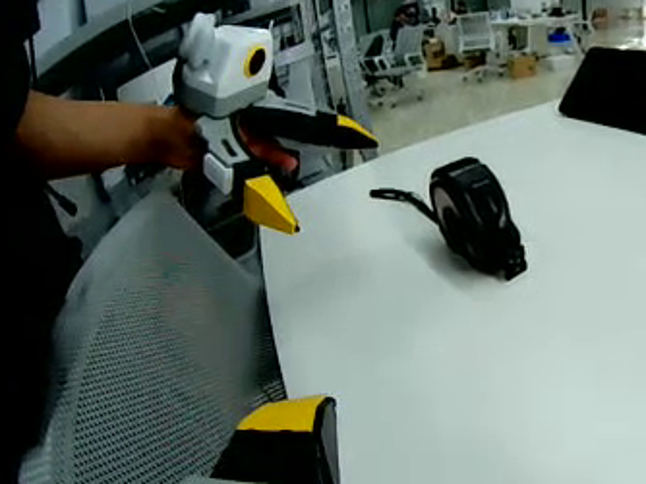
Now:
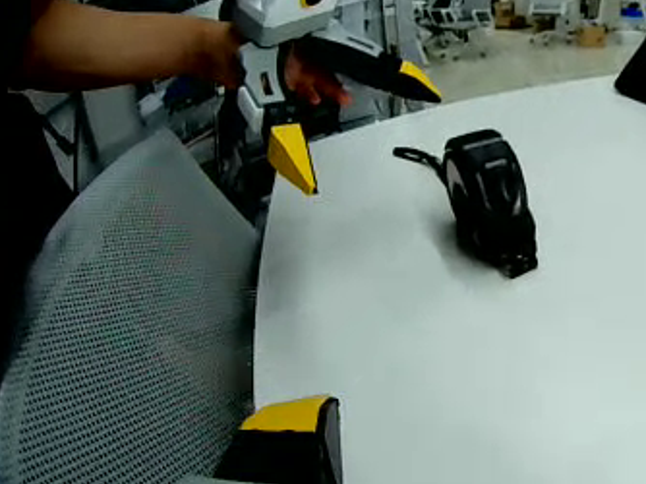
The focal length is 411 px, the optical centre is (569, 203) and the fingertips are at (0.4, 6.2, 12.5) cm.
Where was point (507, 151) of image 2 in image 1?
[488, 173]
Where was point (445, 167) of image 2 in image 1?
[432, 196]
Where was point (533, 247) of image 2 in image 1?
[522, 251]
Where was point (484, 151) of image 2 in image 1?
[469, 175]
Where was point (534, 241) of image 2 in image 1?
[521, 246]
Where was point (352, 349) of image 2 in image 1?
[362, 372]
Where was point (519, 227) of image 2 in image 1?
[506, 237]
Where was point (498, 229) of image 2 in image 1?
[489, 240]
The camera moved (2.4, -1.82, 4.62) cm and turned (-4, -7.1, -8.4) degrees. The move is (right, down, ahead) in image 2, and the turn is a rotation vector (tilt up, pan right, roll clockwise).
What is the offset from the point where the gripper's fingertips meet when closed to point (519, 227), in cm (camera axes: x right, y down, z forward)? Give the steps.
Match in image 1: (506, 237)
Lens distortion: small
Without the rotation = (506, 237) rotated by (4, 7.1, 8.4) degrees = (555, 202)
Parallax in x = 555 - 519 = 36 px
Pixels from centre = 555 - 569 = -14 px
Depth = (focal length × move right - pixels from centre × move ahead) / parallax = (411 × 2.4 - (-14) × 4.62) / 36 = (986.4 - (-64.68)) / 36 = 1051.08 / 36 = 29.2 cm
Right of the camera = (x - centre x) × depth / focal length = (519 - 569) × 29.2 / 411 = -3.6 cm
Down from the camera = (y - centre y) × depth / focal length = (227 - 203) × 29.2 / 411 = 1.7 cm
From the fingertips = (right, down, depth) - fingertips = (-3.6, 1.7, 29.2) - (0.4, 6.2, 12.5) = (-4.0, -4.5, 16.7) cm
Between the fingers? no
